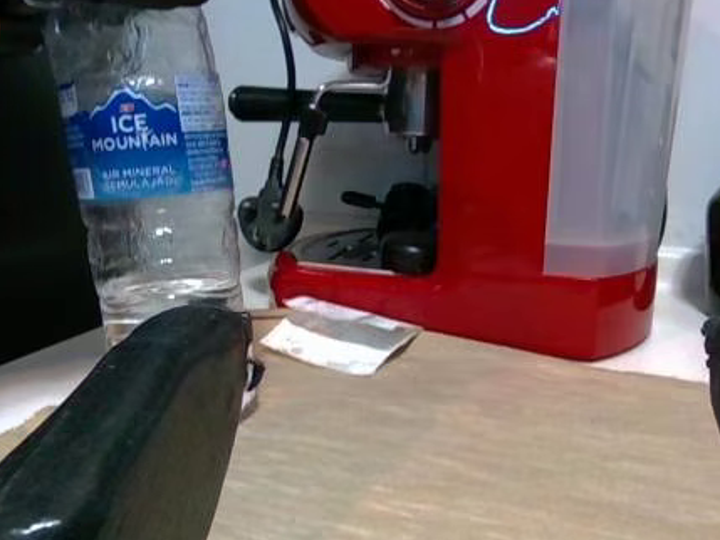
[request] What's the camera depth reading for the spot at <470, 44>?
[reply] 379 millimeters.
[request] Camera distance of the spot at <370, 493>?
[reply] 245 millimeters.
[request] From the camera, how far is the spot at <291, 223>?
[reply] 479 millimeters.
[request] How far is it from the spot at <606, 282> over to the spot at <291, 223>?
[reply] 215 millimeters.
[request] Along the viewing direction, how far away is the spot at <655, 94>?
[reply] 377 millimeters.
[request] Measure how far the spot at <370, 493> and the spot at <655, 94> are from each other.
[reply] 279 millimeters.
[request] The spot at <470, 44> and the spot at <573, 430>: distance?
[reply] 218 millimeters.
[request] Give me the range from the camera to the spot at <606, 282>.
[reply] 384 millimeters.
